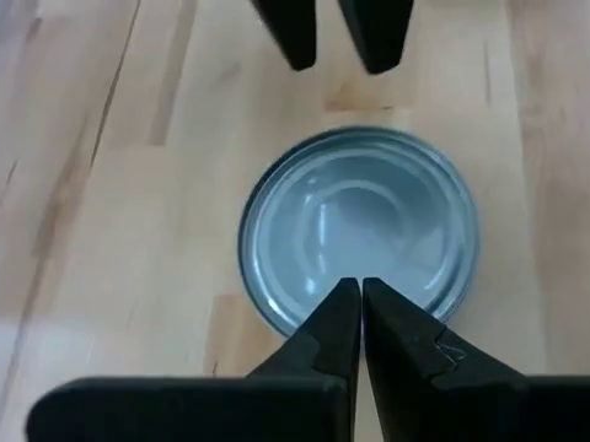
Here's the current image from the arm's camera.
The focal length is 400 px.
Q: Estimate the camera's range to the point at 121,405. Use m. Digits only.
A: 0.036
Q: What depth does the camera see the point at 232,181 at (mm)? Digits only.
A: 200
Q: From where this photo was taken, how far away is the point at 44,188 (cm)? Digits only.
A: 23.5
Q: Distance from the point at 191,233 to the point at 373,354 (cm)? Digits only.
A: 13.2
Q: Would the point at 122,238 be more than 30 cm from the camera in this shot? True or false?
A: False.
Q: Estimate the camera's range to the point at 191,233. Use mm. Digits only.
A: 196
